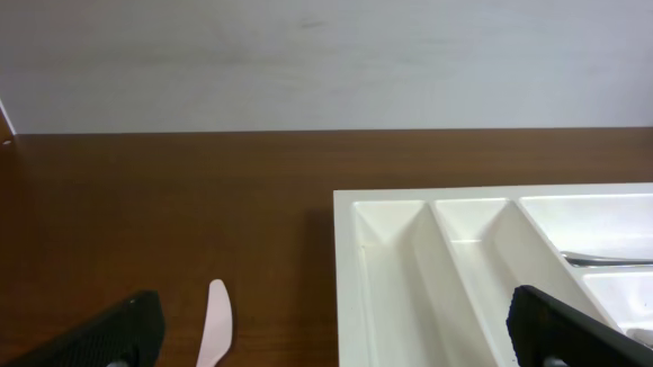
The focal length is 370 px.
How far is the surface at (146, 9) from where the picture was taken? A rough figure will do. 53 centimetres.
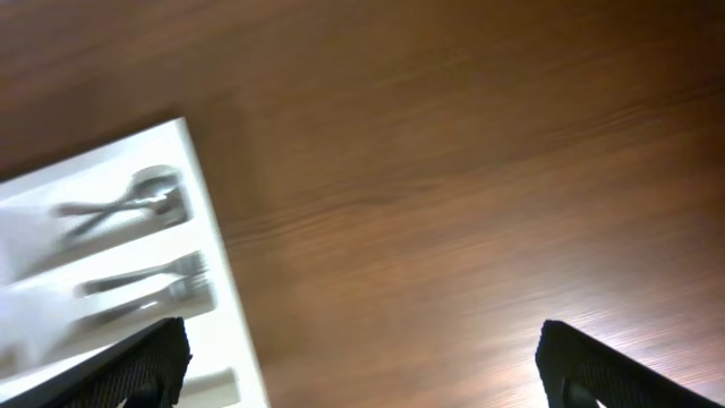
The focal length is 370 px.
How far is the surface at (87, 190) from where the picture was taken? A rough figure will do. 48 centimetres.
